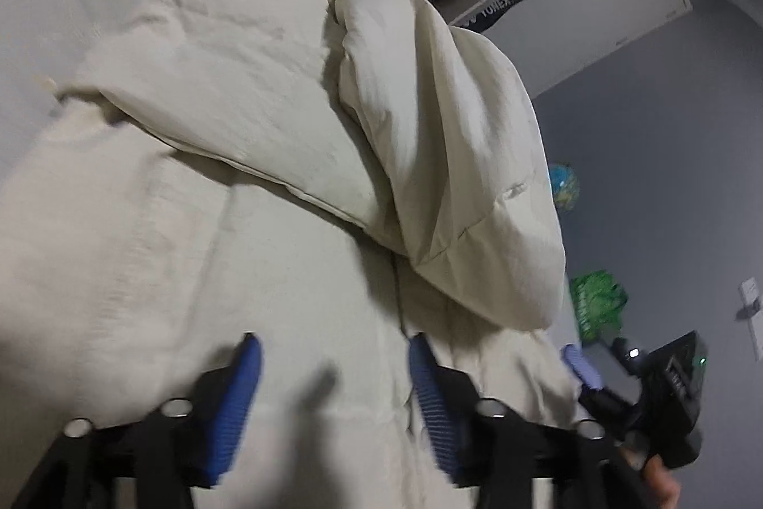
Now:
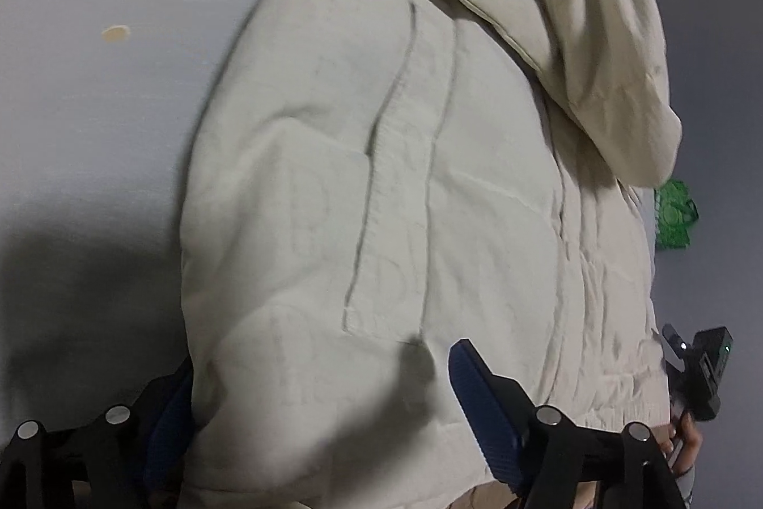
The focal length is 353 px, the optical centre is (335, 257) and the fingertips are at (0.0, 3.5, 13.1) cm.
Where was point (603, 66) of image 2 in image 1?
[445, 202]
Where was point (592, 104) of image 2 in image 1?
[433, 256]
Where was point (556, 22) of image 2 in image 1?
[381, 158]
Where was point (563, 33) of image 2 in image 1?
[389, 171]
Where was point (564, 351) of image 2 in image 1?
out of view
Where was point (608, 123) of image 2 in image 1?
[457, 277]
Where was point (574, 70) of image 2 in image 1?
[409, 216]
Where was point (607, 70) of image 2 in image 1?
[448, 208]
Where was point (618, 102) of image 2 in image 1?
[463, 249]
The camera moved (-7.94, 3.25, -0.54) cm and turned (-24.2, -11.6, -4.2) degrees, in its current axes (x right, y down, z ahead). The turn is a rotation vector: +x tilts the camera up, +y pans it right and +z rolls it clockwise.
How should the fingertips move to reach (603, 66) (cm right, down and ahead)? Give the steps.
Match in image 1: (445, 202)
Lens distortion: too large to triangulate
Depth by eye ≈ 17.0 cm
Right of the camera ≈ 19.4 cm
Down from the camera ≈ -13.8 cm
Offset = (right, down, depth) − fingertips = (19.4, -13.8, 17.0) − (0.0, 3.5, 13.1) = (19.4, -17.3, 3.9) cm
Between the fingers? no
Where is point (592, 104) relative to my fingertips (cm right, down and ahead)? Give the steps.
Match in image 1: (433, 256)
Lens distortion: too large to triangulate
Depth by eye ≈ 19.2 cm
Right of the camera ≈ 19.1 cm
Down from the camera ≈ -11.4 cm
Offset = (right, down, depth) − fingertips = (19.1, -11.4, 19.2) − (0.0, 3.5, 13.1) = (19.1, -14.9, 6.1) cm
Between the fingers? no
